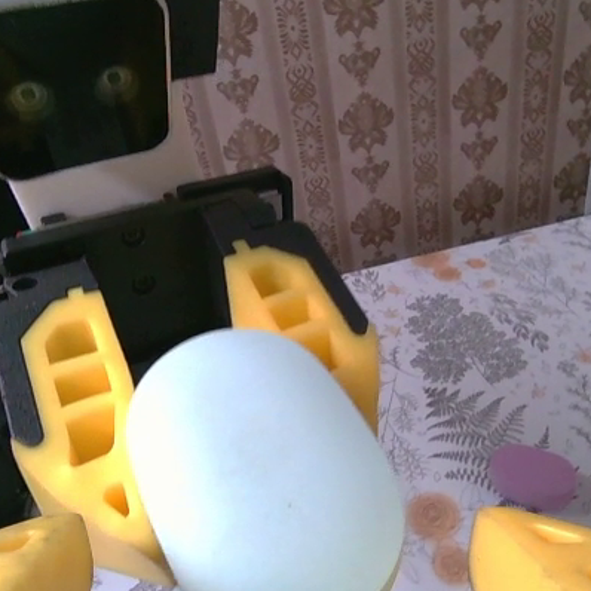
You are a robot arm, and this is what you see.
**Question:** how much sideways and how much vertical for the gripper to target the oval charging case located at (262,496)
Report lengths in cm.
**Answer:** left: 0.3 centimetres and up: 0.8 centimetres

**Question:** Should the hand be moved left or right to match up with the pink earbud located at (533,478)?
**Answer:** right

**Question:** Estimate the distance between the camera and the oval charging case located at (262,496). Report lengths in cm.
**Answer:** 9.1 centimetres

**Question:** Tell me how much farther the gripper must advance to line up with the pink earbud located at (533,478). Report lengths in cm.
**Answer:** 25.8 centimetres

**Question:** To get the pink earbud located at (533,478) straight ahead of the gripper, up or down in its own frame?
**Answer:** down

